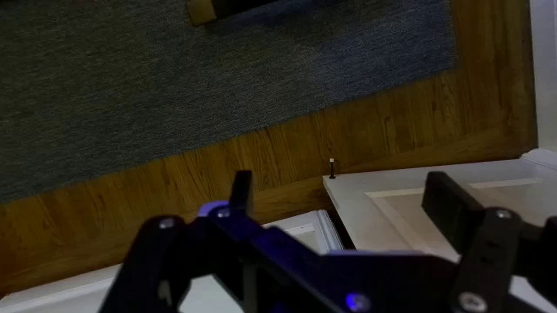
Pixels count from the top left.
the depth at pixel 345,91? Round it. Don't use digits.
Answer: one hundred twenty centimetres
What distance is pixel 531,93 from the camera at? Round it. Don't use digits.
Answer: one hundred twenty-six centimetres
Need depth of pixel 150,38 from the camera. Round it. Don't use digits.
Answer: one hundred eleven centimetres
Could you work out the distance between pixel 345,91 and pixel 194,105? Round it. Don't use digits.
Answer: fifty-seven centimetres
how far away is pixel 236,22 from the camera in this shot
Round it. Don't use digits.
Answer: one hundred eleven centimetres
what is distance of pixel 122,85 to the camera
Round it. Don't use digits.
Answer: one hundred fifteen centimetres
Find the depth of pixel 103,123. Round it. Don't use digits.
Answer: one hundred eighteen centimetres
Quick one: depth of pixel 194,105? Round it. Don't use digits.
Answer: one hundred eighteen centimetres
